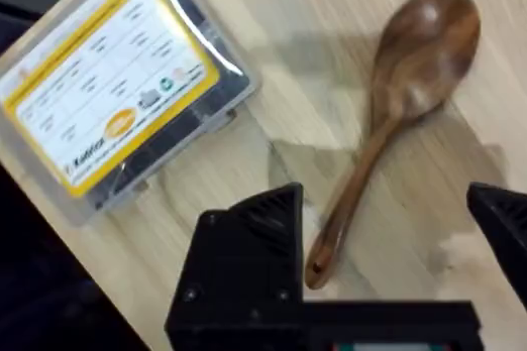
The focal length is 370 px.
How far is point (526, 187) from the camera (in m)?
0.289
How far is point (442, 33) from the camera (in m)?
0.267
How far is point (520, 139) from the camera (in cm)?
28.6
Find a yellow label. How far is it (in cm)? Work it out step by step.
Position in the image: (104, 89)
Edges: (68, 36), (150, 134)
Size in pixels = sqrt((150 - 68)**2 + (134 - 36)**2) = 128 px
True size ~ 9.8 cm
Depth = focal length * true size / size in pixels = 370 * 9.8 / 128 = 28.3 cm
